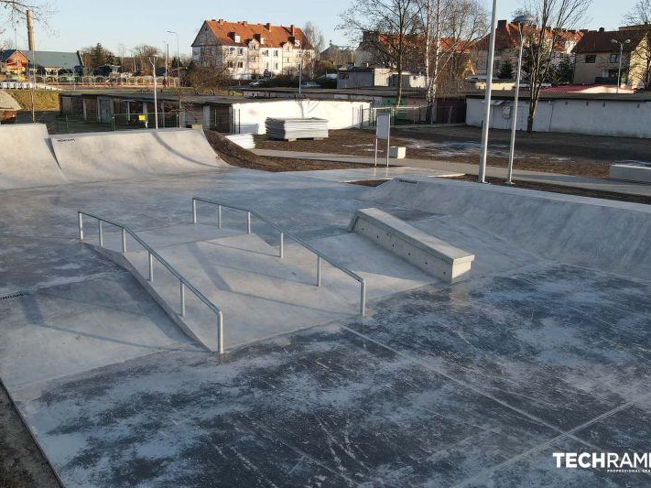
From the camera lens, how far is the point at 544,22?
3995cm

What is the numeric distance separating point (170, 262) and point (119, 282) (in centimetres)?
85

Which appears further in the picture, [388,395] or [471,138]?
[471,138]

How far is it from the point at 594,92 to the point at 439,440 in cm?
5870

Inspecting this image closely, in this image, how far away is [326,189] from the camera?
61.4ft

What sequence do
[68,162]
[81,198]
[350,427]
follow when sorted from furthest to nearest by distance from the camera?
[68,162], [81,198], [350,427]

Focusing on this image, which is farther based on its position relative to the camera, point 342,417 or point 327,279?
point 327,279

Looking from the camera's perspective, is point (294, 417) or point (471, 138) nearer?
point (294, 417)

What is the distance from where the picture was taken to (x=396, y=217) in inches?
535

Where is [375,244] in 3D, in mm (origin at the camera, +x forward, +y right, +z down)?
(12501, 1027, 0)

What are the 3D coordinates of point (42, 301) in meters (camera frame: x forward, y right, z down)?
(9.03, -4.17, 0.85)

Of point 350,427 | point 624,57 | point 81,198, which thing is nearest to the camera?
point 350,427

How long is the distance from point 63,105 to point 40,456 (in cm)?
5125

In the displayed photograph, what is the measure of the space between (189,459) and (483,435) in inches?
111

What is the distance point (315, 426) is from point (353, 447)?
0.54 meters

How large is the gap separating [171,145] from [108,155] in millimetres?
2795

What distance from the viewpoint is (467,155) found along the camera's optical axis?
2944 cm

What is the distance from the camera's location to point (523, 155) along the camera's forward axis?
96.7 ft

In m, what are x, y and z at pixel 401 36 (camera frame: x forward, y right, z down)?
(44.88, 5.57, -15.22)

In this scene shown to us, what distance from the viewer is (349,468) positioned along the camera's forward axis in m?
5.42

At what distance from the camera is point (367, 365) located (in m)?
7.54

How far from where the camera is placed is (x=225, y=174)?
21919mm

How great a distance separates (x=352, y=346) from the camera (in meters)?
8.14
